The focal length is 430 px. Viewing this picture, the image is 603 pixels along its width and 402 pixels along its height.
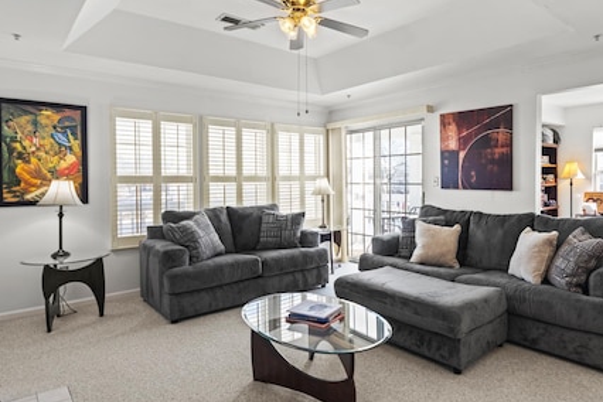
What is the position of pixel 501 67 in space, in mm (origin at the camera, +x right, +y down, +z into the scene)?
(2112, -1409, 4193)

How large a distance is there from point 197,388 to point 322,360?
83 cm

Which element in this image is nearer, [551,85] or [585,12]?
[585,12]

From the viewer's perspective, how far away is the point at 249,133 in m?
5.81

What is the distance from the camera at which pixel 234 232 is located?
16.9ft

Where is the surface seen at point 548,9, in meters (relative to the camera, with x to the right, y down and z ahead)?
(1.72, -1.34, 2.71)

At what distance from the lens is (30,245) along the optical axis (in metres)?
4.58

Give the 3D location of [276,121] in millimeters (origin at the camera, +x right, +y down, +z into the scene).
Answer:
(-314, -1127, 6060)

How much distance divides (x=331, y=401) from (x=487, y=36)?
3.21 m

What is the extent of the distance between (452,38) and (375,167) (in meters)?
2.53

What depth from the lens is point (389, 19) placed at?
3.86 metres

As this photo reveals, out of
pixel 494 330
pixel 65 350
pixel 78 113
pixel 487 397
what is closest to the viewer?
pixel 487 397

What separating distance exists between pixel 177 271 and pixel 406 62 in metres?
3.05

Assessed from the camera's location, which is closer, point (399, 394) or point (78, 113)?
point (399, 394)

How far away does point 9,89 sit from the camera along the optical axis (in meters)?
4.43

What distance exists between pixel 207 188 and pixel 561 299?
410 centimetres

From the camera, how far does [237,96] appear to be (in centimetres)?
567

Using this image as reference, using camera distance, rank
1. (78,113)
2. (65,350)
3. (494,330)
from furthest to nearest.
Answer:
1. (78,113)
2. (65,350)
3. (494,330)

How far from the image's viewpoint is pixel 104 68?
4591 millimetres

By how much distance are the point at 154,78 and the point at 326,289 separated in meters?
3.02

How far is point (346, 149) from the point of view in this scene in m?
6.47

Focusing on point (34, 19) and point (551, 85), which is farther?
point (551, 85)

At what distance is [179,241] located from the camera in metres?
4.37
